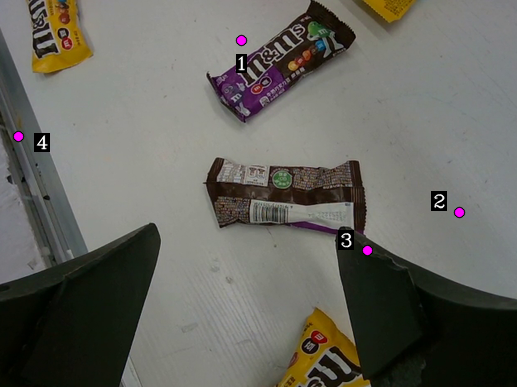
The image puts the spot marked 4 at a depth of 355 millimeters.
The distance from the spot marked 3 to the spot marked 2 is 186 millimeters.
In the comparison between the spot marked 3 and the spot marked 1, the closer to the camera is the spot marked 3.
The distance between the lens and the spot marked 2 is 252 millimeters.
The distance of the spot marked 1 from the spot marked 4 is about 264 millimeters.
